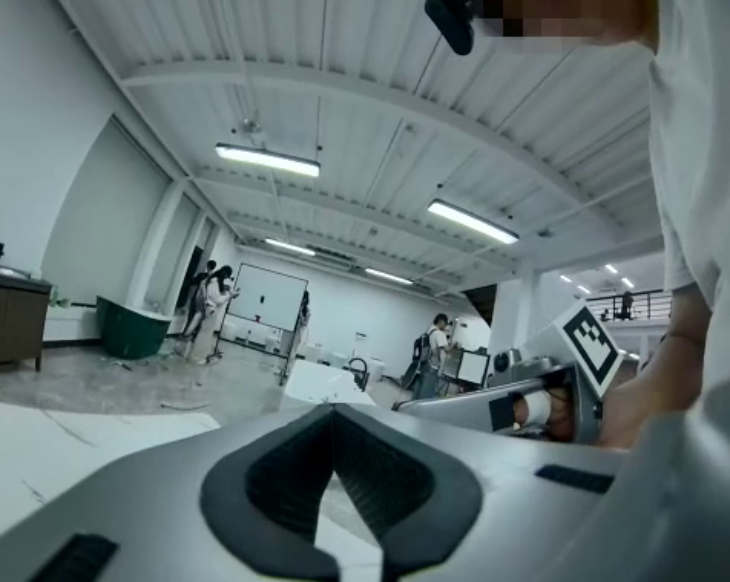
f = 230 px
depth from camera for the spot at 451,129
Approx. 1.59 m
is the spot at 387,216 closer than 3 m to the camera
No
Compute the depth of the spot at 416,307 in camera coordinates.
Approx. 4.87 m
